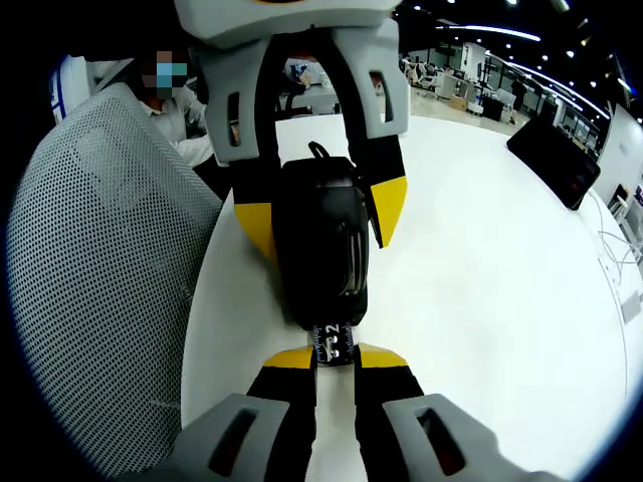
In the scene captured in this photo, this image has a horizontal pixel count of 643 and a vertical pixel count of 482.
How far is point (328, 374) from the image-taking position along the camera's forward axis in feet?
0.368

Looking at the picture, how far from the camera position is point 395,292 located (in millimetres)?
146

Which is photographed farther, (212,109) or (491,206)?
(491,206)

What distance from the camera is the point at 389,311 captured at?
13.7 cm

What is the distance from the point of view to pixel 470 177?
23.9cm

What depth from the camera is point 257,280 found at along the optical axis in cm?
15.7

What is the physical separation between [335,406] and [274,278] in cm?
10.1

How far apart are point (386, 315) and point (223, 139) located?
0.144m

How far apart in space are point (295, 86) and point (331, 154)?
0.724 meters

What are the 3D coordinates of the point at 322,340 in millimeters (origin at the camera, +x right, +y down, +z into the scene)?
(-4, 55, 115)

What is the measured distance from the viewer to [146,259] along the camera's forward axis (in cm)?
12.7

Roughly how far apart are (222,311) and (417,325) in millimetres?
141

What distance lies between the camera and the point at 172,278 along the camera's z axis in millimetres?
151

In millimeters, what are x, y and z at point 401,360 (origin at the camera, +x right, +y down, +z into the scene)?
(33, 53, 84)

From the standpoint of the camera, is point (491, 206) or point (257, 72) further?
point (491, 206)

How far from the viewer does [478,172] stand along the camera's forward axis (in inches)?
9.80

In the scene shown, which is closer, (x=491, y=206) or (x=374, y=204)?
(x=374, y=204)

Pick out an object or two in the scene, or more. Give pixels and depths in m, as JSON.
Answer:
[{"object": "case", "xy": [322, 246], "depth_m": 0.096}, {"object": "blade", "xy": [332, 341], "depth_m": 0.114}]
